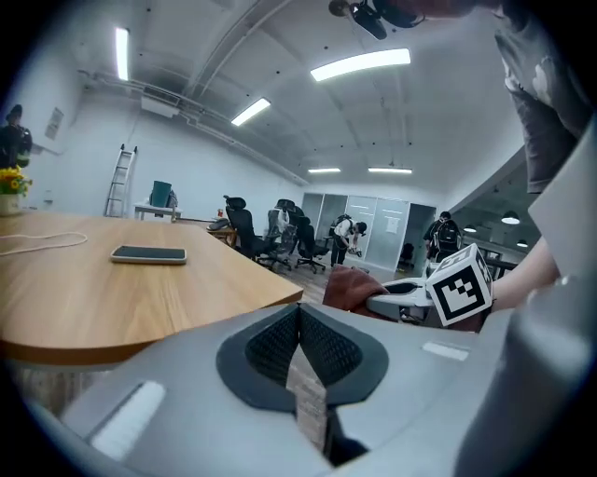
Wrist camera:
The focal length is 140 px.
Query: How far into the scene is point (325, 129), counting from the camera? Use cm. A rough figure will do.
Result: Estimated at 348 centimetres.
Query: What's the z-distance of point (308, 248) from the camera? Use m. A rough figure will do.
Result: Roughly 2.59 metres.
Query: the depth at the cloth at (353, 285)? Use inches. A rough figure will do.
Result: The camera is 10 inches from the cloth at (353, 285).
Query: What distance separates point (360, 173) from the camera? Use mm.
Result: It's roughly 4776 millimetres from the lens.
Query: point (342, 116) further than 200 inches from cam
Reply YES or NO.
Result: NO
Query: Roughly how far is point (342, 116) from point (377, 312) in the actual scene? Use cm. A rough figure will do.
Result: They're about 417 centimetres apart.
